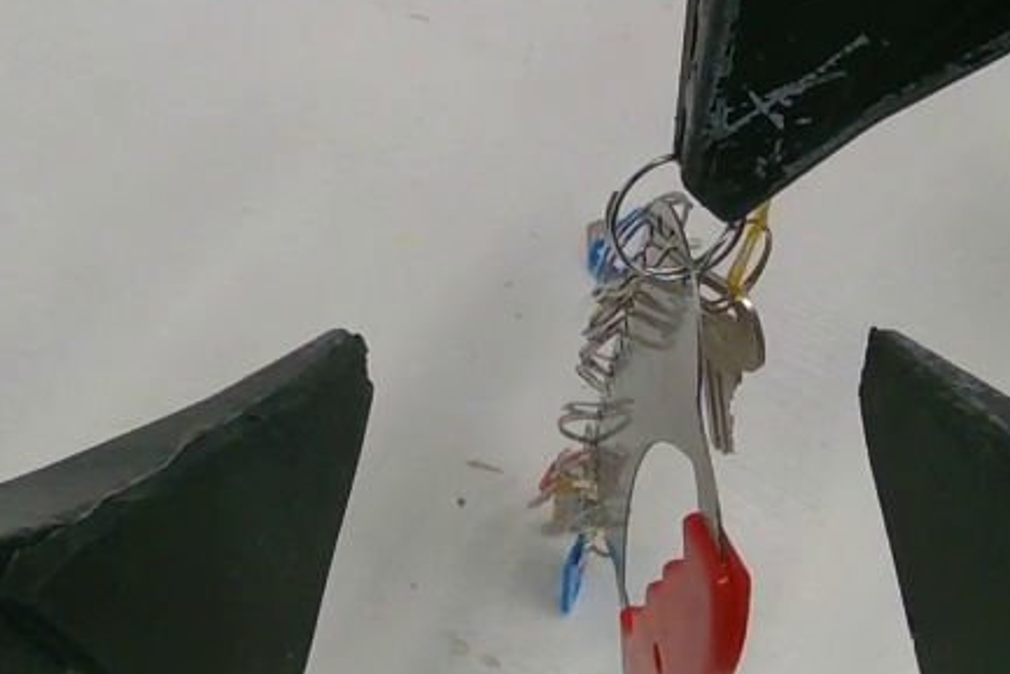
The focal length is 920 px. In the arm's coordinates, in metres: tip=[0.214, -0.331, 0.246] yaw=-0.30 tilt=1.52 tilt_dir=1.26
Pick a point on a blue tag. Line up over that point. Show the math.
Blue tag: at (572, 579)
Going straight down, the gripper lands at: (584, 660)
Error right in the image ~ -0.005 m
Error up in the image ~ 0.028 m
Image right, in the arm's axes = (cos(yaw), sin(yaw)) = (cos(-0.30), sin(-0.30)) = (0.955, -0.296)
Image up, in the arm's axes = (-sin(yaw), cos(yaw)) = (0.296, 0.955)
Move = error right * image right + error up * image up = -0.005 * (0.955, -0.296) + 0.028 * (0.296, 0.955) = (0.004, 0.028) m
Goal = tip + move = (0.214, -0.331) + (0.004, 0.028) = (0.218, -0.303) m
Length of the move = sqrt(0.004**2 + 0.028**2) = 0.028 m
Already lined up (within 0.02 m)? 0.028 >= 0.02, so no
